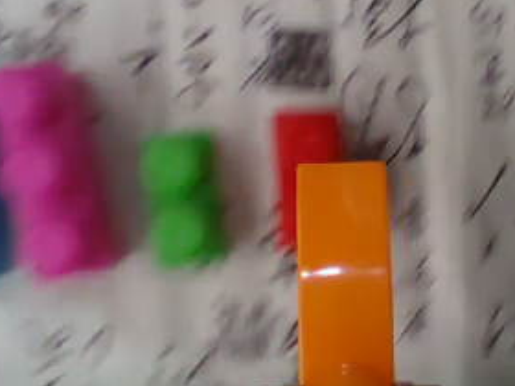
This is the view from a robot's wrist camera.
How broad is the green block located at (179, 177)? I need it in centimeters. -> 3.1 centimeters
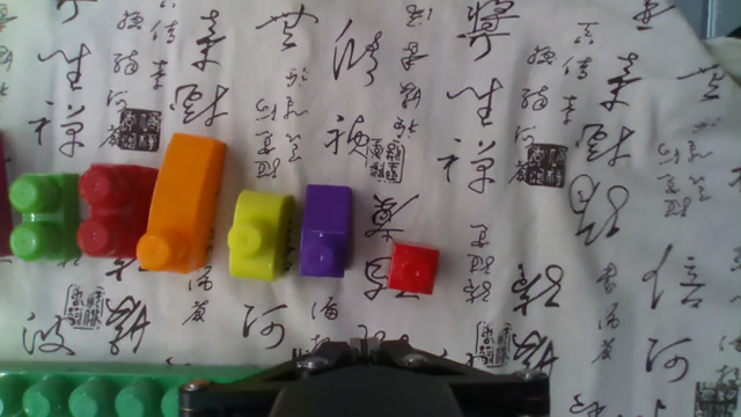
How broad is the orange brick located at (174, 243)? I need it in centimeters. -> 4.2 centimeters
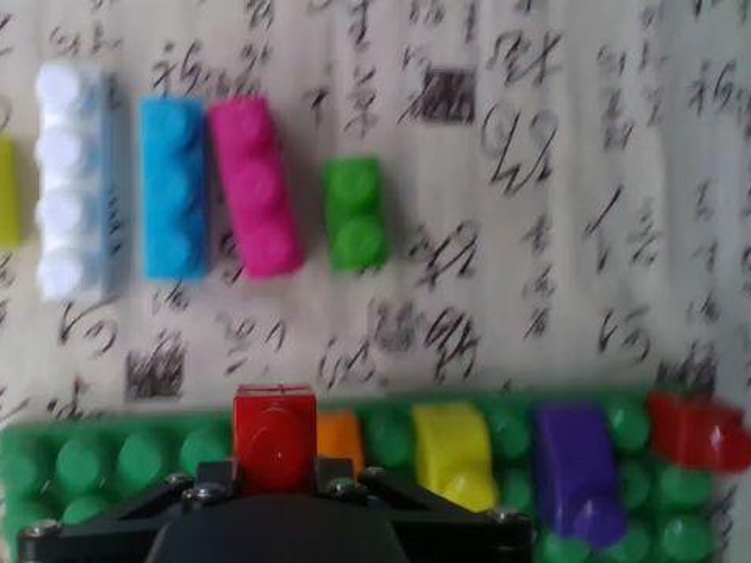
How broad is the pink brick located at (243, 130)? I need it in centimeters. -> 2.9 centimeters
